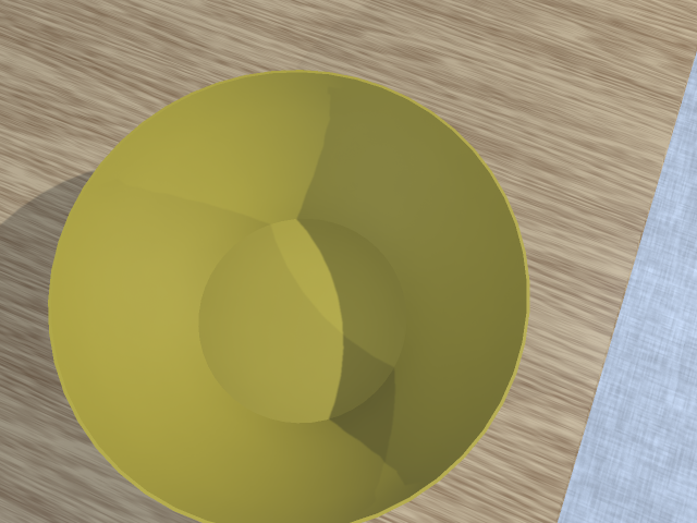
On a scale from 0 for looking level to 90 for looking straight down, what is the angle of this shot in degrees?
72

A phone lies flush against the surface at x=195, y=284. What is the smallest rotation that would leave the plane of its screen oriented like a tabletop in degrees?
54

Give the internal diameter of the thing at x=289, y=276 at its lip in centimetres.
25

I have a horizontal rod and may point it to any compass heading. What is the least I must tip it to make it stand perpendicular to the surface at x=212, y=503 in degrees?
24

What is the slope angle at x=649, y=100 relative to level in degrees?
0

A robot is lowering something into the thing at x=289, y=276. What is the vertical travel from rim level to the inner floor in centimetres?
10

